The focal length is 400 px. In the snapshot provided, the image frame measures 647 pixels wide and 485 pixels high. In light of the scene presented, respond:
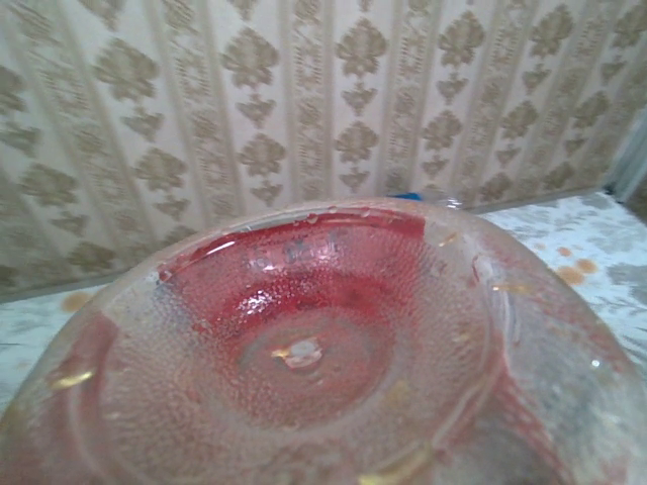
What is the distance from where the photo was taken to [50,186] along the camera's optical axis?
51.4 cm

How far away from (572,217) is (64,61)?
803 mm

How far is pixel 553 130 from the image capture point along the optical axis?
678 mm

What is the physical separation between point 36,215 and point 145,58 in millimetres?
276

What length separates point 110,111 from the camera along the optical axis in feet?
1.54

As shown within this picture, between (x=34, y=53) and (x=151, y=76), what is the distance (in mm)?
112

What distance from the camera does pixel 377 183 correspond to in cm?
65.6

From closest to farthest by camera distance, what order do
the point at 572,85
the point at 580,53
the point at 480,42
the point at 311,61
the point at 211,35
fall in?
the point at 211,35
the point at 311,61
the point at 480,42
the point at 580,53
the point at 572,85

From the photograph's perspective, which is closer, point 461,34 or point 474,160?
point 461,34

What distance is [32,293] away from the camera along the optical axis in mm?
593

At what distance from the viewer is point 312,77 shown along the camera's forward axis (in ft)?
1.66

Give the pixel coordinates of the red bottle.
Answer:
(302, 353)

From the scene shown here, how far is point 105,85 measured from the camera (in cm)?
44.9

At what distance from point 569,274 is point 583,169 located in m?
0.28

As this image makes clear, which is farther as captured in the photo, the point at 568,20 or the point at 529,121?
the point at 529,121

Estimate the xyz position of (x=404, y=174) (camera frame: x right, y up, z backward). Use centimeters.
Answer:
(13.0, 11.5, -65.8)

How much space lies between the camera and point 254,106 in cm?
51.3

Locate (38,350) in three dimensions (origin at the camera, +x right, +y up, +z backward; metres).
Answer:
(-0.384, -0.143, -0.520)
